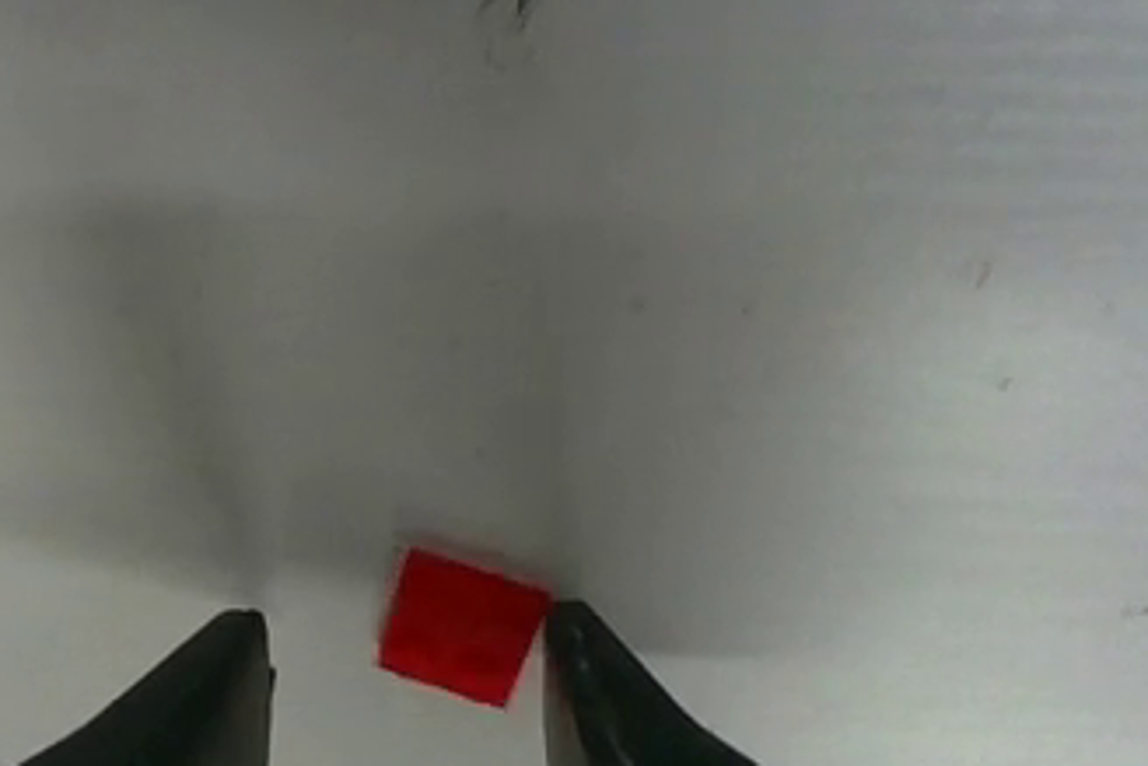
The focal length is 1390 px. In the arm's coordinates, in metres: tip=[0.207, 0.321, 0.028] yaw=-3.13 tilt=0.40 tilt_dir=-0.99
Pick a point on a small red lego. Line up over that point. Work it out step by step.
Small red lego: pixel (463, 624)
Where the gripper would land: (412, 621)
Offset right in the image: about 0.006 m
Offset up in the image: about 0.000 m
Image right, in the arm's axes = (cos(yaw), sin(yaw)) = (cos(-3.13), sin(-3.13)) = (-1.000, -0.012)
Image up, in the arm's axes = (-sin(yaw), cos(yaw)) = (0.012, -1.000)
Move = offset right * image right + offset up * image up = 0.006 * (-1.000, -0.012) + 0.000 * (0.012, -1.000) = (-0.006, 0.000) m
Goal = tip + move = (0.207, 0.321) + (-0.006, 0.000) = (0.201, 0.321) m
Length of the move = sqrt((-0.006)^2 + 0.000^2) = 0.006 m
Lined up already (within 0.02 m)? 0.006 < 0.02, so yes
